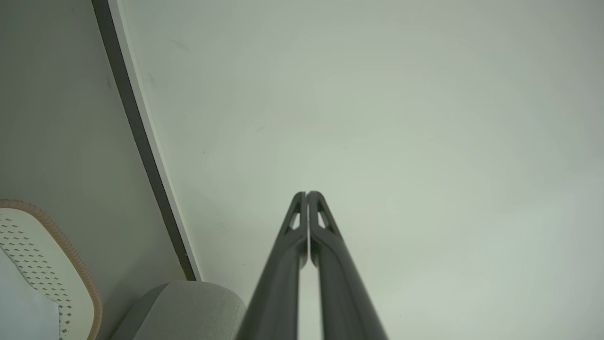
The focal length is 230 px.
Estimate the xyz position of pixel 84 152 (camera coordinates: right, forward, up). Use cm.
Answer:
(-49.7, 50.0, 6.4)

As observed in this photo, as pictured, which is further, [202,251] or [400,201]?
[202,251]

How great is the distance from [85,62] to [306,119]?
0.529m

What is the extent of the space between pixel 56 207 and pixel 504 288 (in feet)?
4.870

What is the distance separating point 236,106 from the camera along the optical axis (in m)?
0.607

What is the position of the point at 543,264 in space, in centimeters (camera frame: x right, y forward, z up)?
(94.7, 84.9, -33.1)

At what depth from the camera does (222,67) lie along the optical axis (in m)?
0.561

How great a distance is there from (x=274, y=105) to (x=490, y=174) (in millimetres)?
669

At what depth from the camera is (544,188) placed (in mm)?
683

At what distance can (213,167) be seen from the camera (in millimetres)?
697

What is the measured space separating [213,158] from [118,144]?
243 millimetres

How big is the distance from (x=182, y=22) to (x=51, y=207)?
48.3 centimetres

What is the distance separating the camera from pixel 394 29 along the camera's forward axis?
512 millimetres

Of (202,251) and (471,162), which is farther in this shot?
(202,251)

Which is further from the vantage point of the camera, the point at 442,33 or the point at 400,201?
the point at 400,201

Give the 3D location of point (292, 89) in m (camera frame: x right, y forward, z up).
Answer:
(-0.025, 0.582, 0.233)

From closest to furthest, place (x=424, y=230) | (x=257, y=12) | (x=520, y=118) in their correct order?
(x=257, y=12) → (x=520, y=118) → (x=424, y=230)

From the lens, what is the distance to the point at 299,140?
64.7cm

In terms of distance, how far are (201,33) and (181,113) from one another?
0.208m

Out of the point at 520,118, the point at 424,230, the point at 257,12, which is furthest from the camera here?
the point at 424,230

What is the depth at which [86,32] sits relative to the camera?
1.592 ft

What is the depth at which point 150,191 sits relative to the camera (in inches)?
28.71

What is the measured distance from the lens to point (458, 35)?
0.510 m
